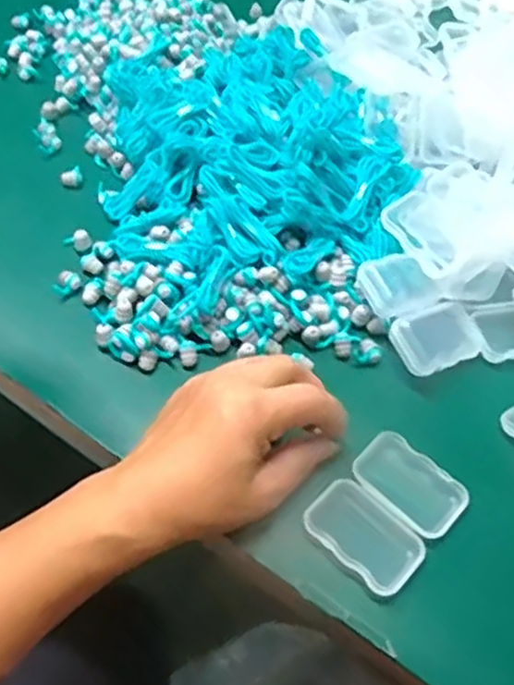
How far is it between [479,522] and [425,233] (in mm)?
189

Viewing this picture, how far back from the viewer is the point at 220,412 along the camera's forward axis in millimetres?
350

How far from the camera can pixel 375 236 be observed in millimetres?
477

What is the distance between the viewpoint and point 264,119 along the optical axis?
491 mm

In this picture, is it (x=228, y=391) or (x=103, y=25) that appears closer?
(x=228, y=391)

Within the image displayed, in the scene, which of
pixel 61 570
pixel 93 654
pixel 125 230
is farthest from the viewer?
pixel 93 654

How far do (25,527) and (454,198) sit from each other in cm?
33.6

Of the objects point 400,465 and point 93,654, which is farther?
point 93,654

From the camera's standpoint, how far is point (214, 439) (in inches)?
13.57

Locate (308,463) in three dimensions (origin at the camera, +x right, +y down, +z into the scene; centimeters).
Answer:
(2.6, 6.2, 38.1)

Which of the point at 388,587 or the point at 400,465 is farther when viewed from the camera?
the point at 400,465

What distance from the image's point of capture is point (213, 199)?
0.455m

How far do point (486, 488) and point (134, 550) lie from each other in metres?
0.191

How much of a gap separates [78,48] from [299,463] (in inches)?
15.74

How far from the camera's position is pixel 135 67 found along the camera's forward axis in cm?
52.6

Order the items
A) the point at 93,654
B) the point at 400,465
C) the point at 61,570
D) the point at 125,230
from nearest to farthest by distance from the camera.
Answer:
the point at 61,570
the point at 400,465
the point at 125,230
the point at 93,654

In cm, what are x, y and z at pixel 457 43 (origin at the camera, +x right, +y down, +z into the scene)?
(16.4, -24.6, 59.0)

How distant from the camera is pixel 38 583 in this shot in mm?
320

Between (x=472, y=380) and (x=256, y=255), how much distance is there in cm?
14.9

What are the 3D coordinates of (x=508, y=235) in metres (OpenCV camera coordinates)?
(0.163, -0.070, 0.477)

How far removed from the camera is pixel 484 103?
52.8 cm

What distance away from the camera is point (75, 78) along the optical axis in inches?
22.06

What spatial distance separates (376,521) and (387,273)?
0.165 meters
